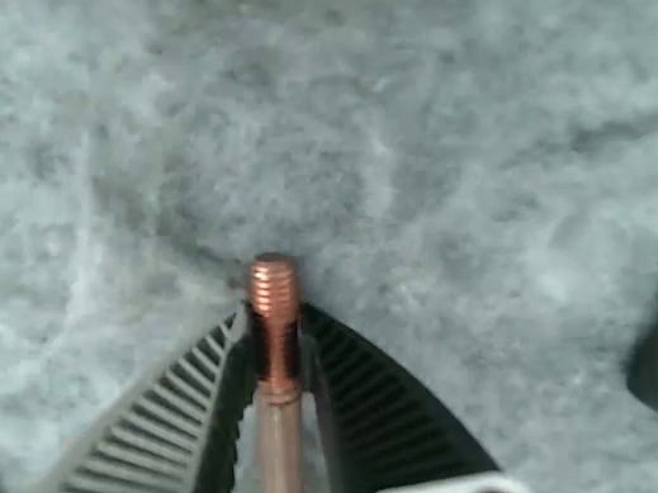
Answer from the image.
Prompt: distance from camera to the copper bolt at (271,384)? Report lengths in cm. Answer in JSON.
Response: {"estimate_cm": 11.4}

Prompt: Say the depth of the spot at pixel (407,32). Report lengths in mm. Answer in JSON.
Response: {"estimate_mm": 104}

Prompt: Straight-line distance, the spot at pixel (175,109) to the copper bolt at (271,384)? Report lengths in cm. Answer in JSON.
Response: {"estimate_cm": 5.6}

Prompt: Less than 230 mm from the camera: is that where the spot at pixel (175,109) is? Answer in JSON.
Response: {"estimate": true}

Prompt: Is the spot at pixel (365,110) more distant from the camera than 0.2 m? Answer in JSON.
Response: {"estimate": false}

